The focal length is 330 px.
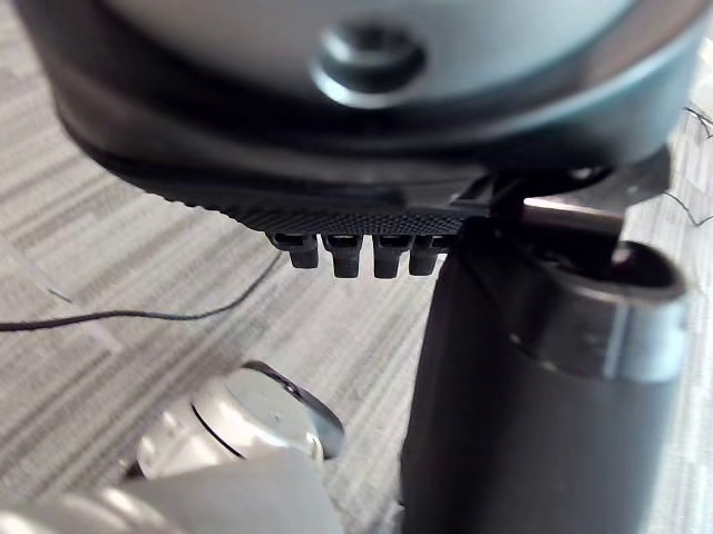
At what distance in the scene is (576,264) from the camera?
61mm

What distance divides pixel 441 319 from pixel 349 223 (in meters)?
0.032

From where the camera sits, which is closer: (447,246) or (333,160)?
(333,160)

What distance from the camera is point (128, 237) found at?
633 mm

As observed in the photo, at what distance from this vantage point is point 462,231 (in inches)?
2.71

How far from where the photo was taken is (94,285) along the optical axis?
587mm

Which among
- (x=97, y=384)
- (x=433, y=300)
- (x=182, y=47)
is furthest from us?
(x=97, y=384)

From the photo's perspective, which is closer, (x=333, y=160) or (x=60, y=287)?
(x=333, y=160)

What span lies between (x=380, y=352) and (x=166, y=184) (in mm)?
670

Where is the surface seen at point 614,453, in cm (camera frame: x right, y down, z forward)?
(4.0, 2.8, 5.4)

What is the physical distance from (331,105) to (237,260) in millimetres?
688

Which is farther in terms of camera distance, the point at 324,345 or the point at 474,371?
the point at 324,345

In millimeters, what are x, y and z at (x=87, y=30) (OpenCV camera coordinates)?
(-38, -34, 43)

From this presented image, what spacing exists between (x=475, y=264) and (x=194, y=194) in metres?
0.055

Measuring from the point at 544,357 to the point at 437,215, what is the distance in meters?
0.033

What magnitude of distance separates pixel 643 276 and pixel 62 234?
0.819m

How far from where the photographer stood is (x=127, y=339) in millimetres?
571

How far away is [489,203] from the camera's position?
0.207 ft

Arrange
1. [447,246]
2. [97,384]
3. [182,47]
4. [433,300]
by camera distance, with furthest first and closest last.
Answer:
[97,384] → [447,246] → [433,300] → [182,47]

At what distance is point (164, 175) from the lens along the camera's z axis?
0.059 meters

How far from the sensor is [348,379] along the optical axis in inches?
26.17

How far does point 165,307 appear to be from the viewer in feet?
1.996

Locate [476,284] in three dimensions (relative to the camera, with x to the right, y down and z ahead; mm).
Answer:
(19, 0, 61)
